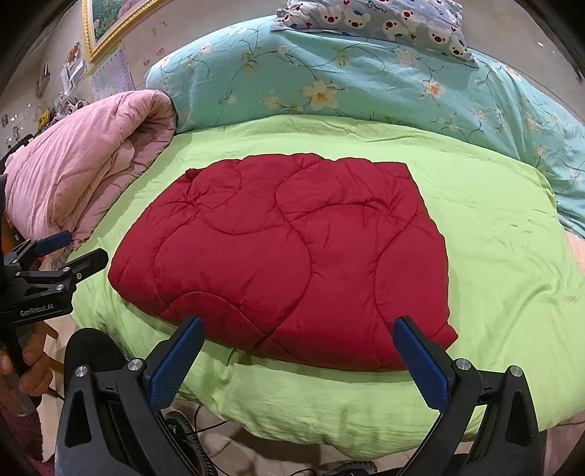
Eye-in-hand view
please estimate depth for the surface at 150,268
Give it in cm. Estimated at 25.2cm.
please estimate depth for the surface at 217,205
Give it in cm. Estimated at 29.9cm.
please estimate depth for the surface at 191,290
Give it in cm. Estimated at 22.1cm.
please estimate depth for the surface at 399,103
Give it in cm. Estimated at 46.8cm.
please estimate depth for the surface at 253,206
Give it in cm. Estimated at 27.8cm.
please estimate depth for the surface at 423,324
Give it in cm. Estimated at 16.7cm.
